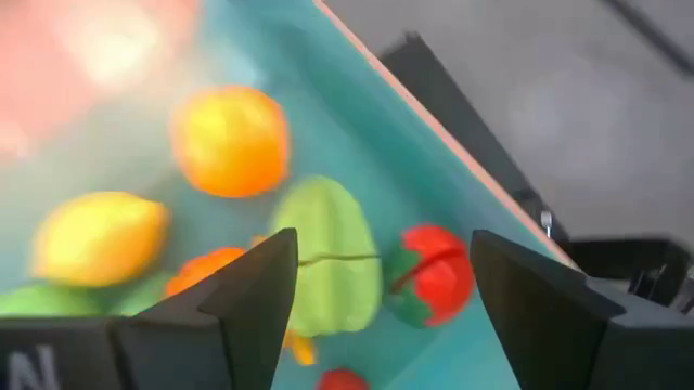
depth reading for pixel (x=399, y=342) (cm): 18.8
pixel (x=182, y=26) depth value (cm): 21.2
camera depth of pixel (x=247, y=260) (cm): 8.0
pixel (x=325, y=28) observed depth (cm): 15.4
proximity winner pixel (x=274, y=267) vs pixel (x=64, y=70): pixel (x=274, y=267)
pixel (x=330, y=261) range from camera (cm): 15.8
